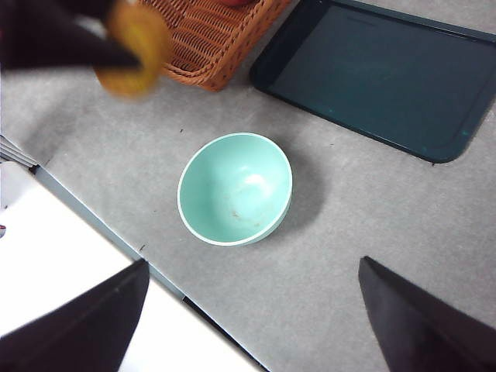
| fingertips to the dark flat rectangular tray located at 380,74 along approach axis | 0.318 meters |
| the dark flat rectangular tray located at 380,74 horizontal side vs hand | right |
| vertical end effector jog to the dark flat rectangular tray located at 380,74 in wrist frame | up by 0.045 meters |
